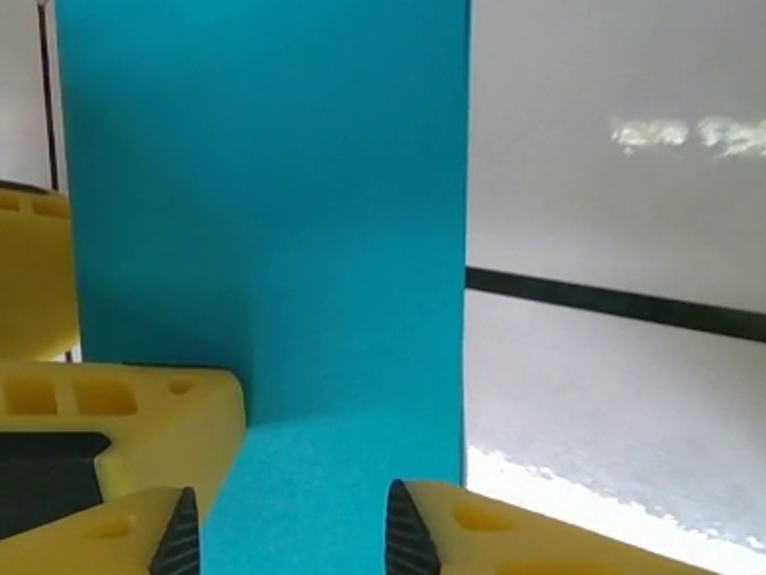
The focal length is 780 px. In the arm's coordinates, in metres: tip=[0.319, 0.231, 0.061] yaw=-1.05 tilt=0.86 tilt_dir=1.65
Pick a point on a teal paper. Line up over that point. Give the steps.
Teal paper: pixel (266, 32)
Where the gripper would land: (514, 414)
Offset right in the image ≈ -0.039 m
Offset up in the image ≈ 0.064 m
Image right, in the arm's axes = (cos(yaw), sin(yaw)) = (cos(-1.05), sin(-1.05)) = (0.498, -0.867)
Image up, in the arm's axes = (-sin(yaw), cos(yaw)) = (0.867, 0.498)
Move = offset right × image right + offset up × image up = -0.039 × (0.498, -0.867) + 0.064 × (0.867, 0.498) = (0.036, 0.066) m
New position = tip + move = (0.319, 0.231) + (0.036, 0.066) = (0.355, 0.297) m
Length of the move = √(0.036² + 0.066²) = 0.075 m
Lined up to begin with (within 0.02 m)? 0.075 ≥ 0.02, so no
